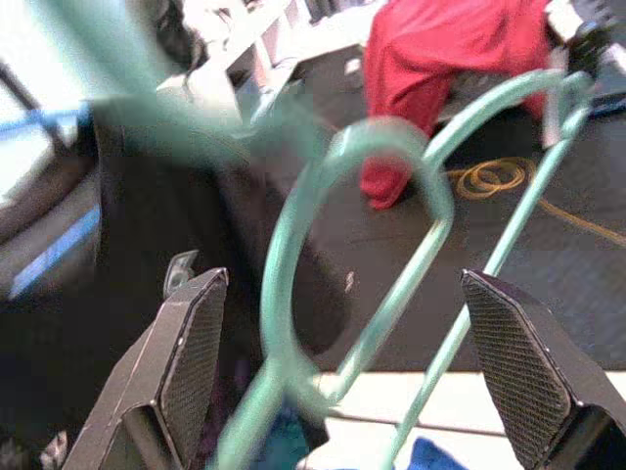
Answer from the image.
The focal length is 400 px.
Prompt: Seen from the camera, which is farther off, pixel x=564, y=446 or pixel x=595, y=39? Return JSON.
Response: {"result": "pixel x=595, y=39"}

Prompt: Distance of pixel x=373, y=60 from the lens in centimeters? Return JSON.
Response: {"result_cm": 119.4}

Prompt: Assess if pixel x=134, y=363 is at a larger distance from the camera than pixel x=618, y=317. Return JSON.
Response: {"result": false}

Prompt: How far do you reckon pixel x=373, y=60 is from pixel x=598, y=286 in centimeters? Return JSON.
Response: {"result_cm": 83.9}

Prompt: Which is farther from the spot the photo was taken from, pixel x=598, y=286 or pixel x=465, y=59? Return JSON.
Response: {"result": "pixel x=465, y=59"}

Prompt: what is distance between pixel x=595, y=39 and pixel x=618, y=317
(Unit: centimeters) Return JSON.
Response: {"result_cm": 60.4}

